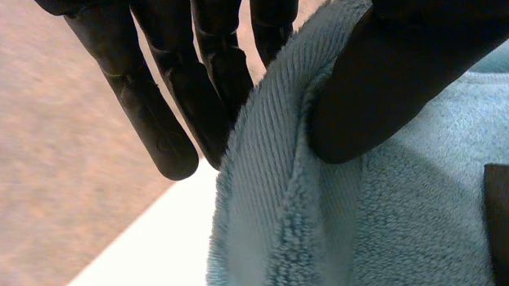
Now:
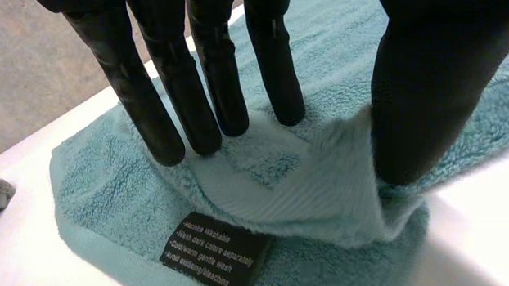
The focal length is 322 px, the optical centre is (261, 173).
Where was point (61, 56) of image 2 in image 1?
[78, 223]
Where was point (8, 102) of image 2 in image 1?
[37, 272]
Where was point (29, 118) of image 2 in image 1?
[55, 280]
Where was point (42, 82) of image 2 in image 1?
[64, 247]
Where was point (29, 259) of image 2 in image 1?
out of view
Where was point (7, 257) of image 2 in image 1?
out of view
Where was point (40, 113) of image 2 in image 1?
[64, 273]
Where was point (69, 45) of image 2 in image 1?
[83, 212]
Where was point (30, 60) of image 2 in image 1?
[53, 233]
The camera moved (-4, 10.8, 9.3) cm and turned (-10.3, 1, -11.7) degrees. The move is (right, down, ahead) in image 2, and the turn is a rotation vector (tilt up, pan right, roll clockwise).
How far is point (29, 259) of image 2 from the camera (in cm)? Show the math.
In image 1: out of view, so can't triangulate
Depth by eye ≈ 21.4 cm
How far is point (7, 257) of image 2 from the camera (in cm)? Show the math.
In image 1: out of view, so can't triangulate
Depth by eye ≈ 22.9 cm
